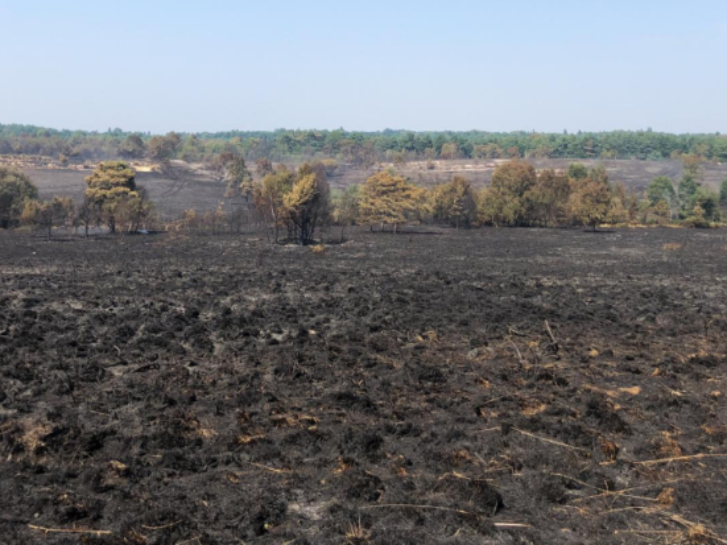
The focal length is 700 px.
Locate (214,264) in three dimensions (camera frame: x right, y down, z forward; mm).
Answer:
(-10478, -556, 49365)

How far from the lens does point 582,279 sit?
42.4 metres

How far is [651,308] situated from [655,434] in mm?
17404

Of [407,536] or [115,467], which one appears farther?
[115,467]

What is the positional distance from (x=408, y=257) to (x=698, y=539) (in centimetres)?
4628

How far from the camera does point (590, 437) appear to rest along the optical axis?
14.3 meters

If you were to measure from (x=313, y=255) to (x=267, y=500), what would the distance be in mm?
47803

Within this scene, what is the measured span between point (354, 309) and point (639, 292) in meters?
16.0

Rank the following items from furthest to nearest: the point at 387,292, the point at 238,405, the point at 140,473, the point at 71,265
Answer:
the point at 71,265 > the point at 387,292 > the point at 238,405 > the point at 140,473

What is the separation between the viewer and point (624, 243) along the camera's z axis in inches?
2846

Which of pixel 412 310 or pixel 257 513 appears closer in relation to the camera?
pixel 257 513

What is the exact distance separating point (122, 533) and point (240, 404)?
630 centimetres

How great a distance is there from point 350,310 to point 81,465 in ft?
57.4

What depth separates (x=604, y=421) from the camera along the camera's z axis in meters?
15.4

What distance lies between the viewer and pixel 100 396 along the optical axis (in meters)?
17.1

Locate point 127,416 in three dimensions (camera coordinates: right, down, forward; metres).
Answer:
(-5.29, 3.23, 15.78)

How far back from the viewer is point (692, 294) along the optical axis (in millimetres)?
35206

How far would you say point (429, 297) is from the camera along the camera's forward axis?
110ft

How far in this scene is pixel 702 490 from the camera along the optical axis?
1193 cm

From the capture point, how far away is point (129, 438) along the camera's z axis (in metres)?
14.3

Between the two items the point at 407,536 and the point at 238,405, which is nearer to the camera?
the point at 407,536

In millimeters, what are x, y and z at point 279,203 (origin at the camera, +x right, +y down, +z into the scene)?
(-8929, -7261, 74150)

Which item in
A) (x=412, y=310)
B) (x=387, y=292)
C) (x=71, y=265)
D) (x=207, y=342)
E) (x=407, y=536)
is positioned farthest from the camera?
(x=71, y=265)
